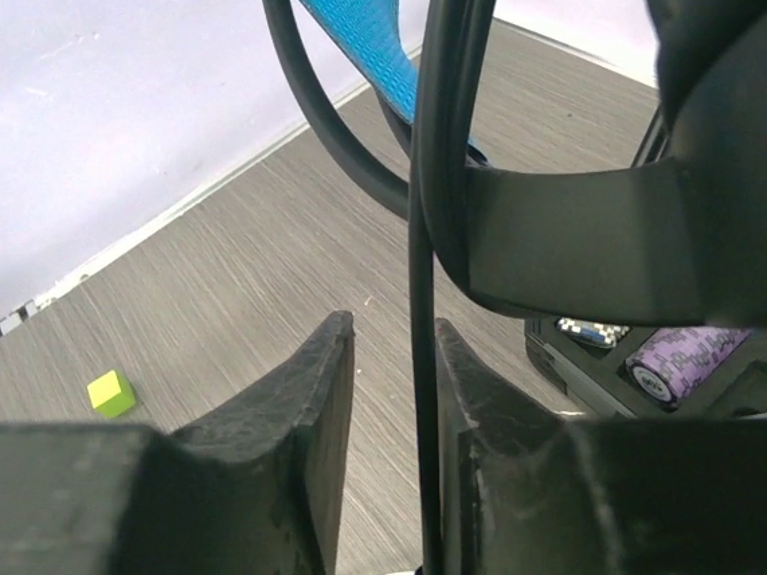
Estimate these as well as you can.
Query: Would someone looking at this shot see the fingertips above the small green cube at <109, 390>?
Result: yes
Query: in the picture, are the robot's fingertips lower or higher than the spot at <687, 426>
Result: higher
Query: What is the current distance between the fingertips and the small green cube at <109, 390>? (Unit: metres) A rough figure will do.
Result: 0.41 metres
